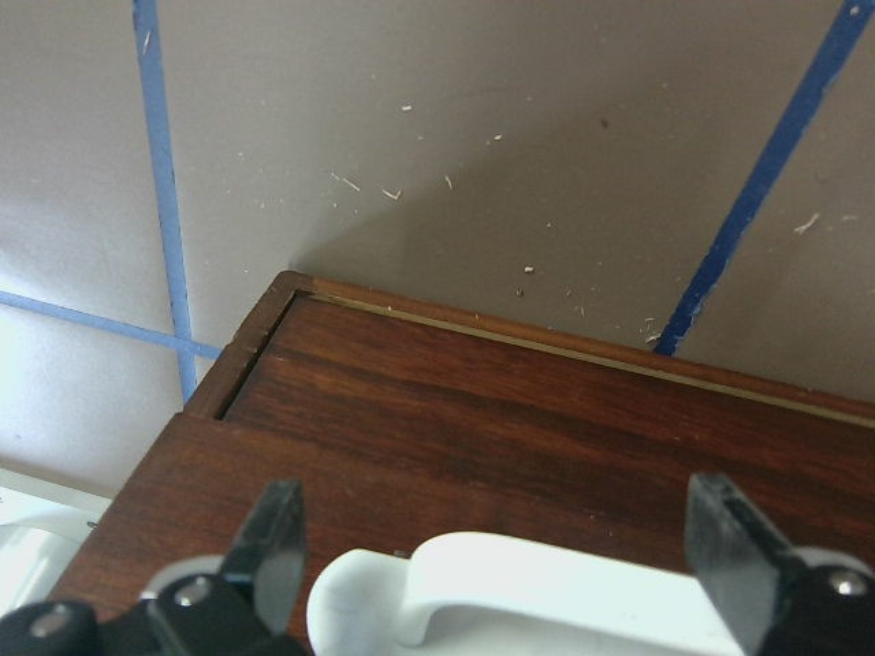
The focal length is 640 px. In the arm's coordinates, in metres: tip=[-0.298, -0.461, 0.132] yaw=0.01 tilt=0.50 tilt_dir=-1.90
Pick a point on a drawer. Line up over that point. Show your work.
Drawer: at (546, 424)
Where the gripper would land: (539, 217)
Error right in the image ≈ 0.011 m
Error up in the image ≈ -0.062 m
Image right, in the arm's axes = (cos(yaw), sin(yaw)) = (cos(0.01), sin(0.01)) = (1.000, 0.010)
Image up, in the arm's axes = (-sin(yaw), cos(yaw)) = (-0.010, 1.000)
Move = error right · image right + error up · image up = 0.011 · (1.000, 0.010) + (-0.062) · (-0.010, 1.000) = (0.012, -0.062) m
Target = tip + move = (-0.298, -0.461) + (0.012, -0.062) = (-0.286, -0.523) m
Distance to move = √(0.012² + (-0.062)²) = 0.063 m
Already lined up (within 0.02 m)? 0.063 ≥ 0.02, so no
